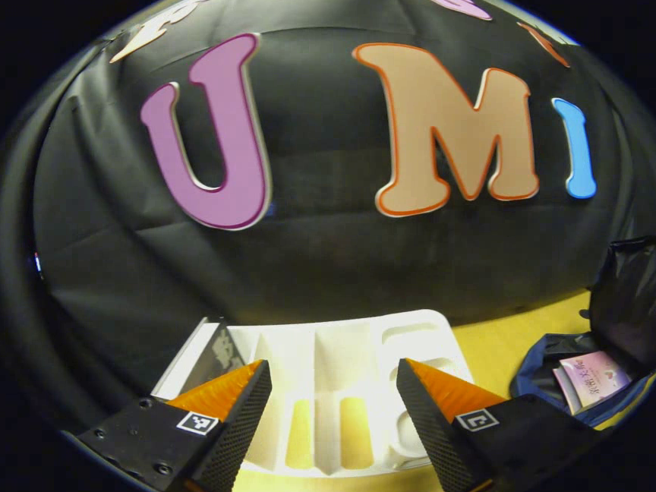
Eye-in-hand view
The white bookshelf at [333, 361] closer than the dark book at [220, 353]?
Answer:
no
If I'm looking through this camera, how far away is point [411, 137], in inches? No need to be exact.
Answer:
Roughly 11 in.
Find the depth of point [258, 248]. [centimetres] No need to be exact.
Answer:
Close to 39 cm.
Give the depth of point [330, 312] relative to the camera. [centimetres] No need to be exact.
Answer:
Its depth is about 45 cm.
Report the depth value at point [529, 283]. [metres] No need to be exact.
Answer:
0.42 m from the camera.
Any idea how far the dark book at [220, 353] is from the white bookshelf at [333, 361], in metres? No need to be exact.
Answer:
It comes to 0.18 m.
